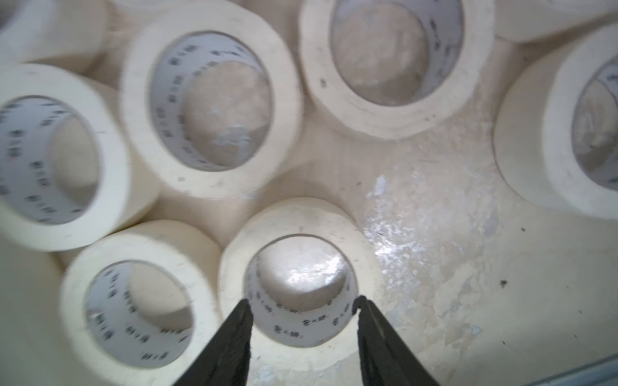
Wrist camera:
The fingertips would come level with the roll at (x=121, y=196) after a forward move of 2.7 in.
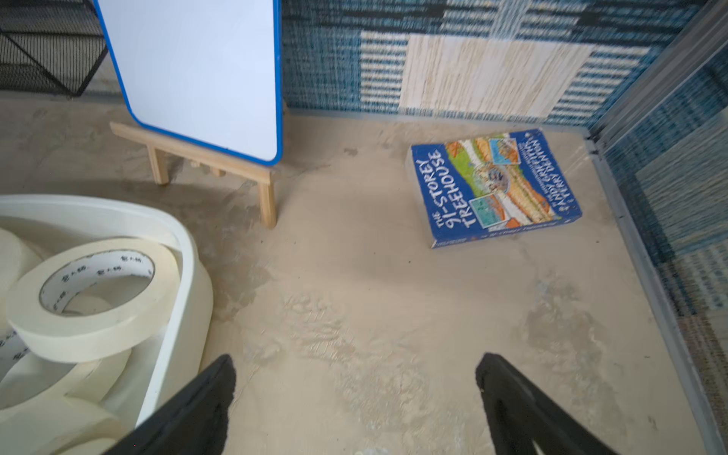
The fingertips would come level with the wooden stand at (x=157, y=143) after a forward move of 9.5 in.
